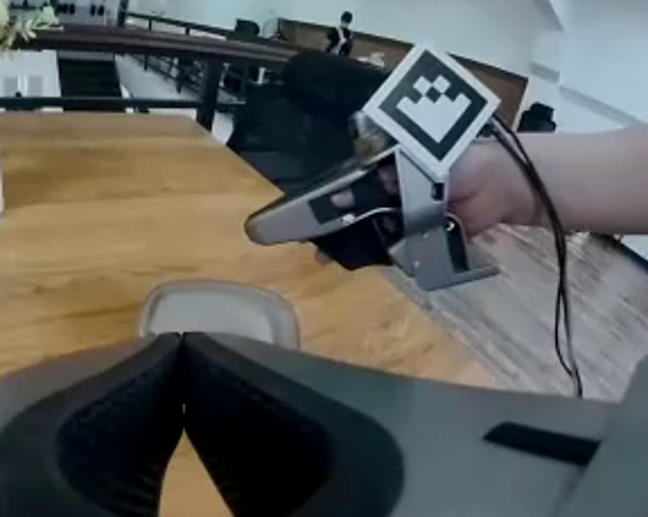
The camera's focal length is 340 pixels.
Distance from the spot at (x=244, y=30) to the spot at (x=443, y=23)? [cm] Leave out the unit. 360.6
Give the 3D distance separating the spot at (x=84, y=32) and the spot at (x=348, y=251). [cm] Leave out the unit. 99.2
is the spot at (x=348, y=251) behind the spot at (x=244, y=30) depth-wise
Write 1 for yes and 0 for no. 0
Can you tell how far the spot at (x=274, y=3) is from the camera? [cm] Leave out the unit. 608.5
The spot at (x=443, y=23): less than 1100 cm from camera? Write 1 for yes and 0 for no. 1
Looking at this photo, is the spot at (x=267, y=285) or the spot at (x=258, y=53) farther from where the picture was taken? spot at (x=258, y=53)
From this vantage point, how far off is the spot at (x=84, y=32)? [cm] Leave out the unit. 66.6
how far between the spot at (x=258, y=53) and the spot at (x=267, y=285)
[cm] Leave out the unit. 104.6
